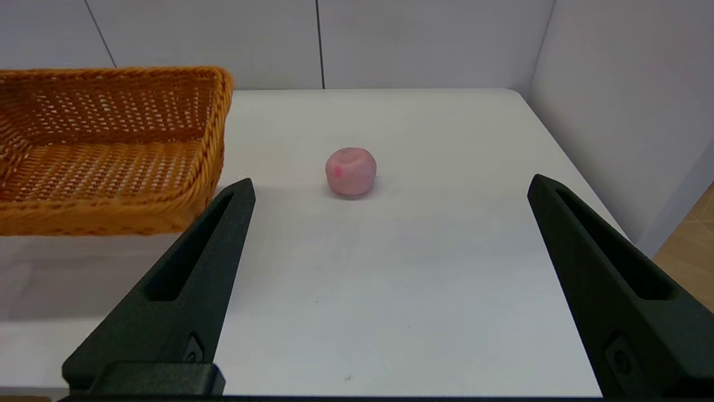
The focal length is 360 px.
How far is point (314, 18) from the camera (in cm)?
61.1
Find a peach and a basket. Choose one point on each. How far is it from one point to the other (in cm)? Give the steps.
Peach: at (350, 171), depth ≈ 40.1 cm
Basket: at (106, 161), depth ≈ 41.0 cm
Gap in the image plane ≈ 28.1 cm
Depth gap = 41.0 - 40.1 = 0.9 cm
Distance = √(gap in the image plane² + depth gap²) = √(28.1² + 0.9²) = 28.1 cm
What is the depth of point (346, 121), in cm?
59.1
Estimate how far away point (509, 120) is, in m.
0.580
